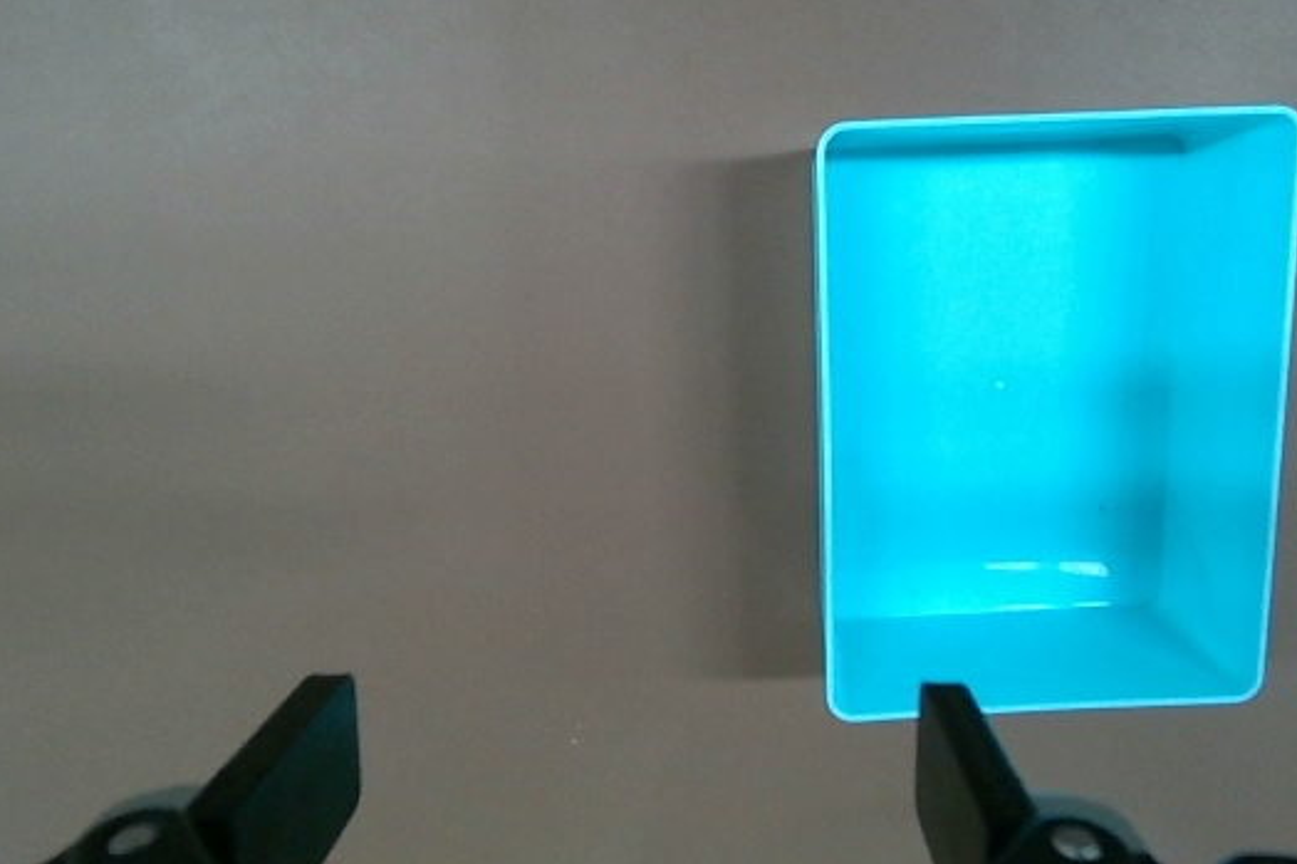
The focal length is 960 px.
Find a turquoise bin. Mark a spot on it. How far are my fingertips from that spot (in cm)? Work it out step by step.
Where the fingertips would meet: at (645, 704), depth ≈ 16.4 cm
Turquoise bin: at (1025, 377), depth ≈ 59.6 cm
Ahead = object depth - fingertip depth = 59.6 - 16.4 = 43.2 cm
Right of the fingertips ≈ 20.8 cm
Down from the fingertips ≈ -4.6 cm
Straight-line distance = sqrt(ahead^2 + right^2 + down^2) = sqrt(43.2^2 + 20.8^2 + (-4.6)^2) = 48.2 cm
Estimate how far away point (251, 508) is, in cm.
60.5
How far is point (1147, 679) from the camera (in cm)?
54.8
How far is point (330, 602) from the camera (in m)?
0.618
